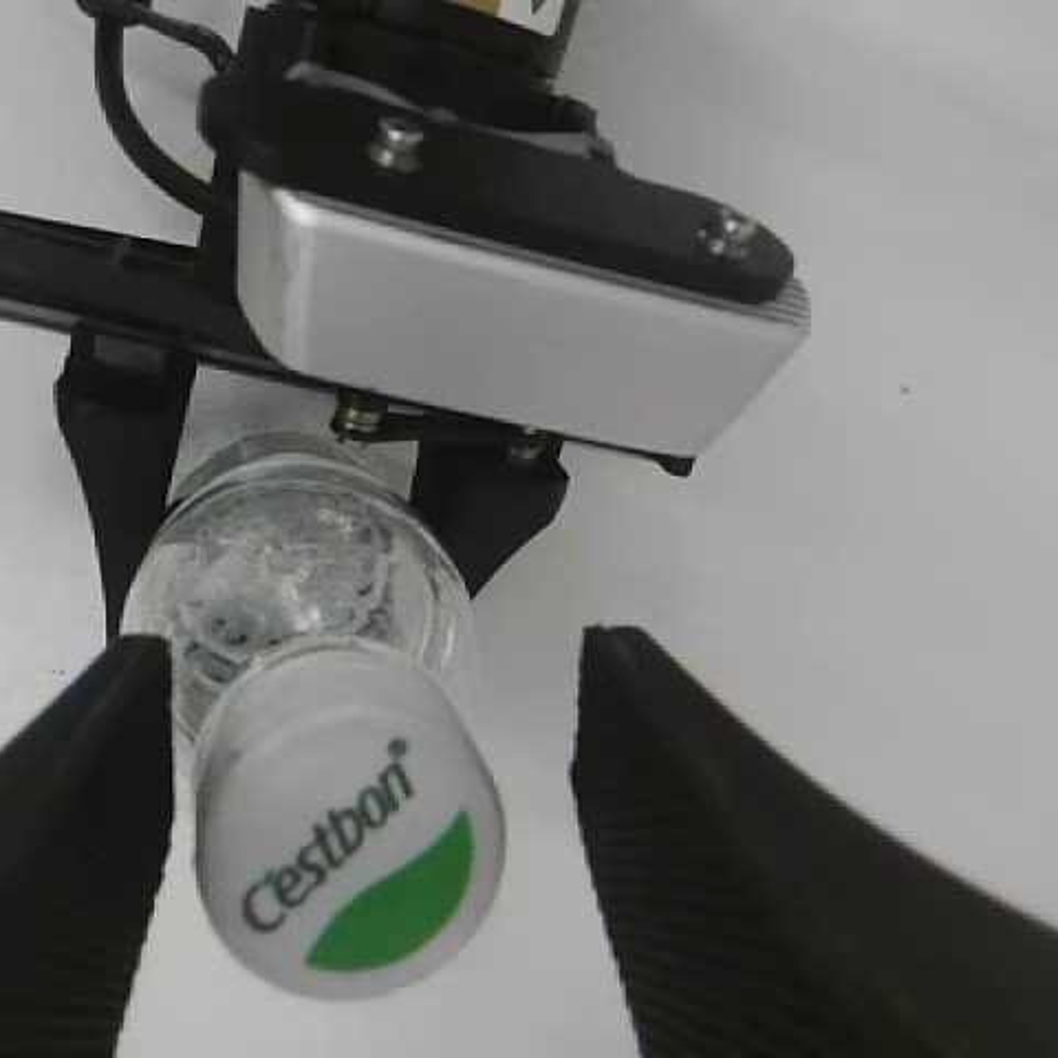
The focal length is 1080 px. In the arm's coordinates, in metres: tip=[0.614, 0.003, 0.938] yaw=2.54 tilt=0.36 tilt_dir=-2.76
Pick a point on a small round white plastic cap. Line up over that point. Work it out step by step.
Small round white plastic cap: pixel (351, 825)
Spot straight below the gripper: (382, 715)
Offset right in the picture ≈ -0.005 m
Offset up in the picture ≈ -0.008 m
Picture right, in the arm's axes = (cos(yaw), sin(yaw)) = (cos(2.54), sin(2.54)) = (-0.824, 0.566)
Picture up, in the arm's axes = (-sin(yaw), cos(yaw)) = (-0.566, -0.824)
Move = offset right × picture right + offset up × picture up = -0.005 × (-0.824, 0.566) + (-0.008) × (-0.566, -0.824) = (0.009, 0.004) m
Target = tip + move = (0.614, 0.003) + (0.009, 0.004) = (0.623, 0.007) m
Length of the move = √(0.009² + 0.004²) = 0.010 m
Lined up before the move (within 0.02 m)? 0.010 < 0.02, so yes
